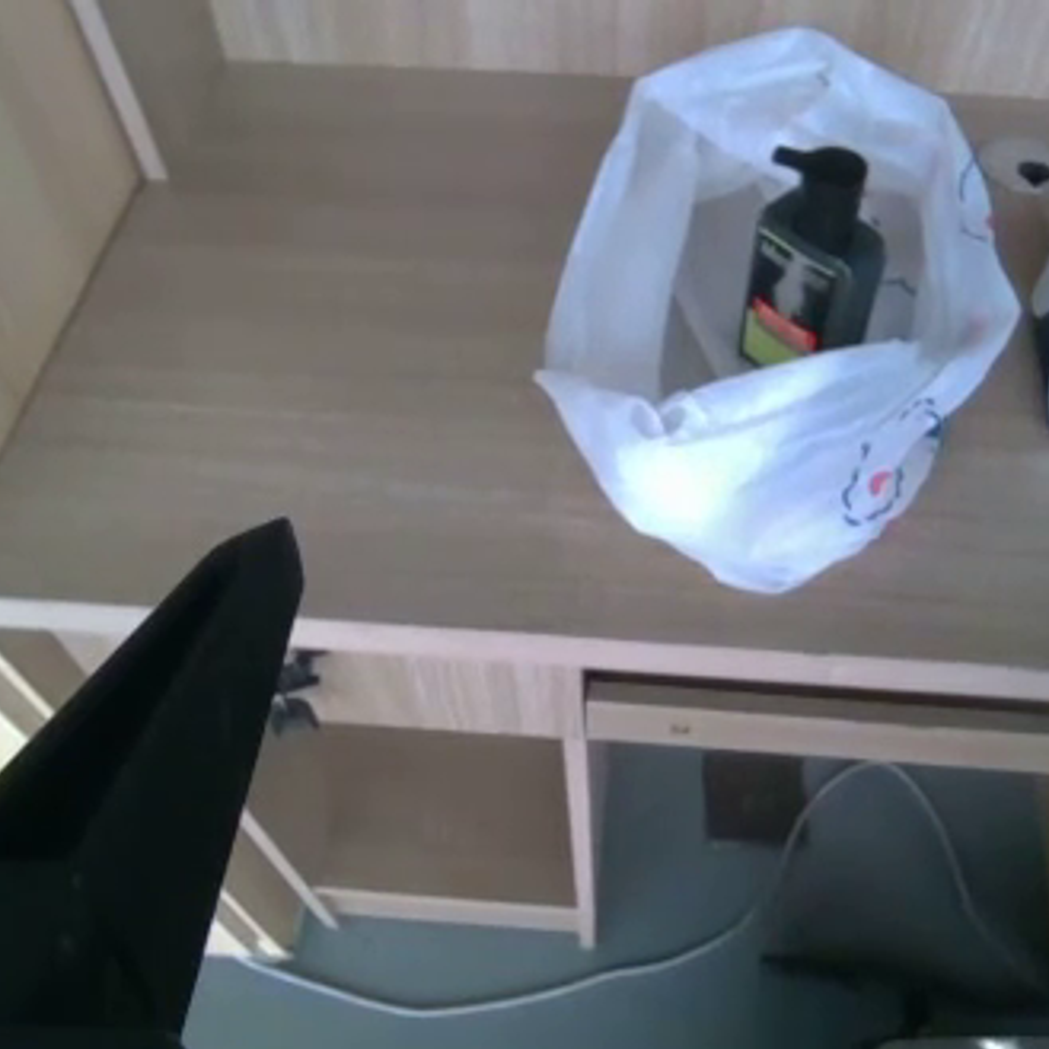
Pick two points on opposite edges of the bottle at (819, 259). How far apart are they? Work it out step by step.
Physical size ≈ 6.4 cm
Endpoints: (753, 249), (882, 269)
Size in pixels = √((882 - 753)² + (269 - 249)²) = 131 px
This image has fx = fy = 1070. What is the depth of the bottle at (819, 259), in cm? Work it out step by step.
Depth = focal length · physical size / size in pixels = 1070 · 6.4 / 131 = 52.3 cm
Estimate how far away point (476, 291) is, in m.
0.622
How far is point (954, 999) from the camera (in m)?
1.043
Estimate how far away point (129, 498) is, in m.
0.536
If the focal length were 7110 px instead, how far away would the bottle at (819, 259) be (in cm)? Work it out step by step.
Depth = focal length · physical size / size in pixels = 7110 · 6.4 / 131 = 347.4 cm
